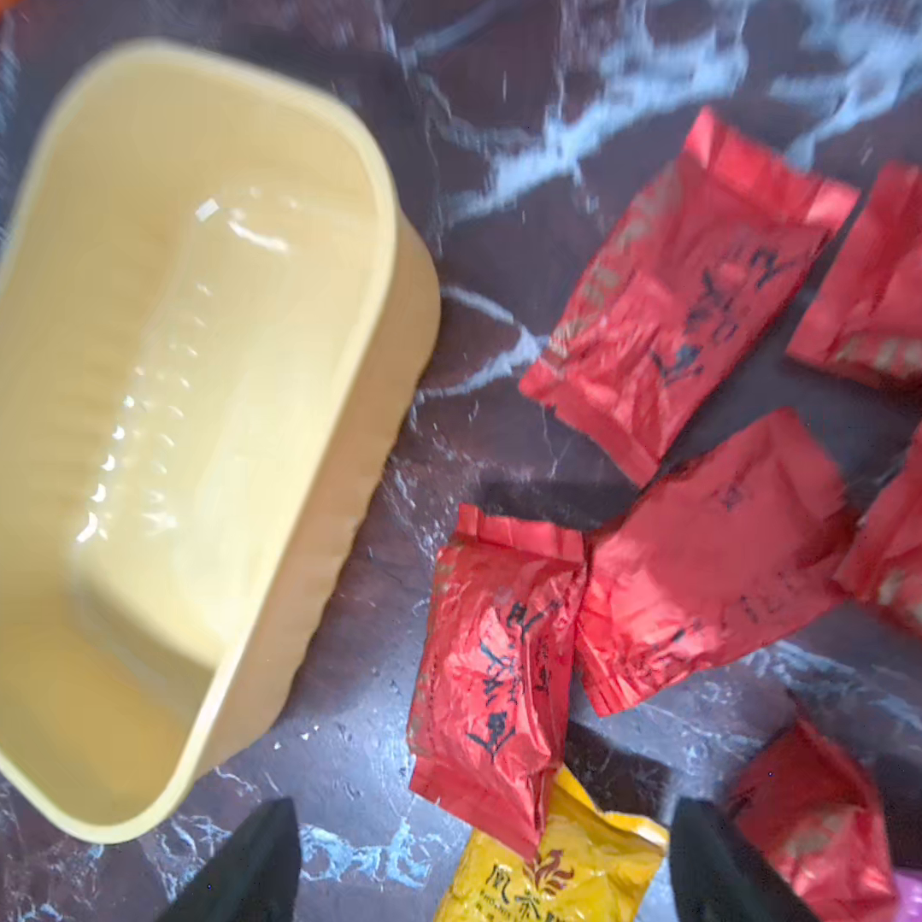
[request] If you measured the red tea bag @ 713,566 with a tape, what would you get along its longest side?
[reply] 3.7 inches
